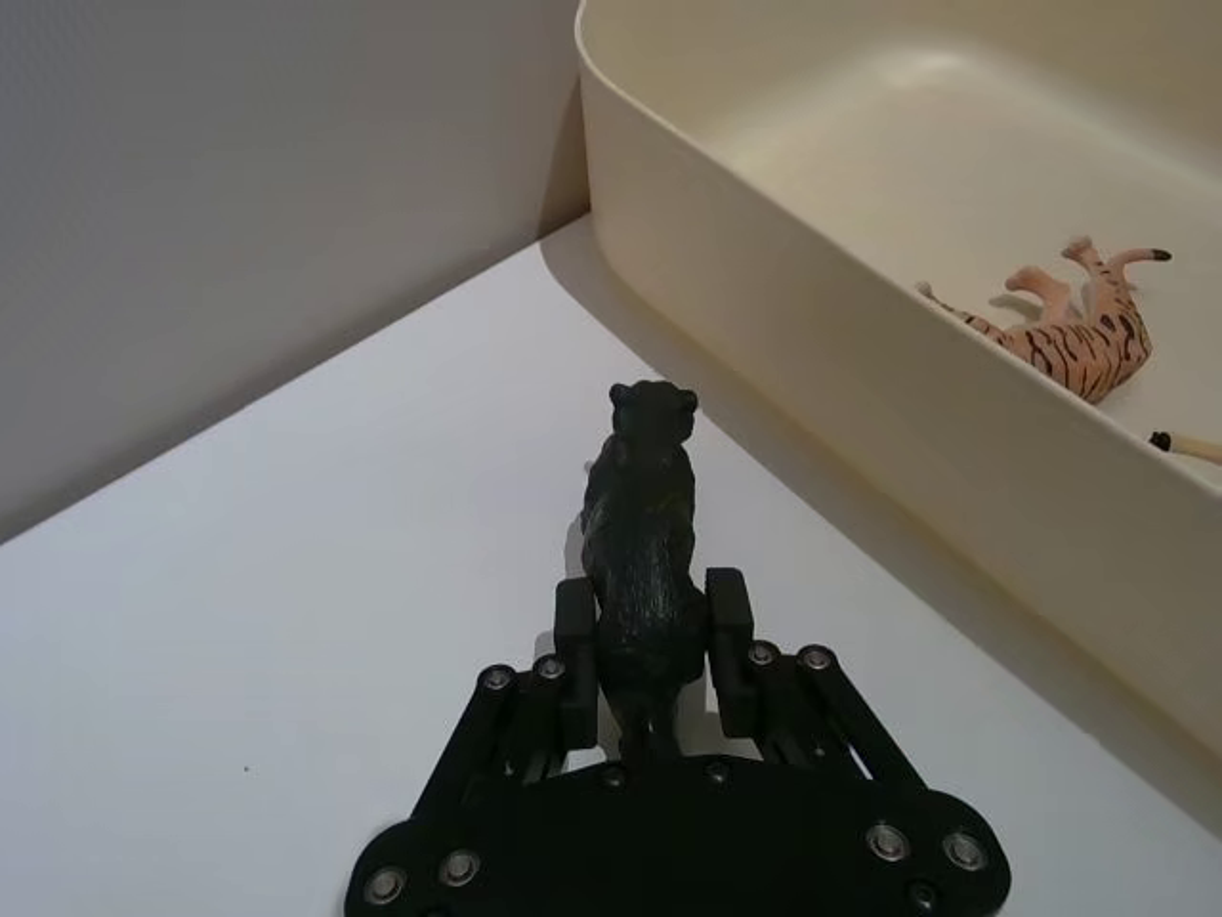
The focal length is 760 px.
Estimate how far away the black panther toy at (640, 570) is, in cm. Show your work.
Actual span: about 2.3 cm
Endpoints: (585, 572), (690, 569)
Span in pixels = sqrt((690 - 585)^2 + (572 - 569)^2) = 105 px
Distance = focal length * actual span / span in pixels = 760 * 2.3 / 105 = 16.6 cm
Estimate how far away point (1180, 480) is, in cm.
13.2
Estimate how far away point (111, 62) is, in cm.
15.3
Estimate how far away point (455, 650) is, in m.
0.190
